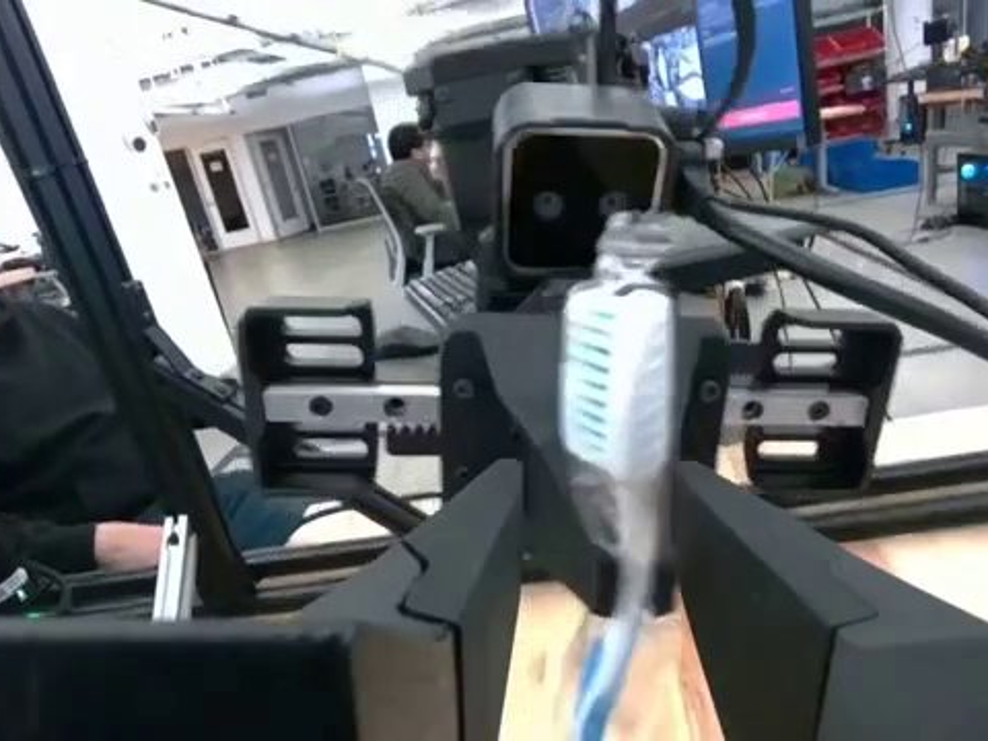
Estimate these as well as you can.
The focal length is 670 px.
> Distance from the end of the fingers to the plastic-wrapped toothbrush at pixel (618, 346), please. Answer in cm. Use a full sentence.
From the fingertips, the distance to the plastic-wrapped toothbrush at pixel (618, 346) comes to 2.4 cm.
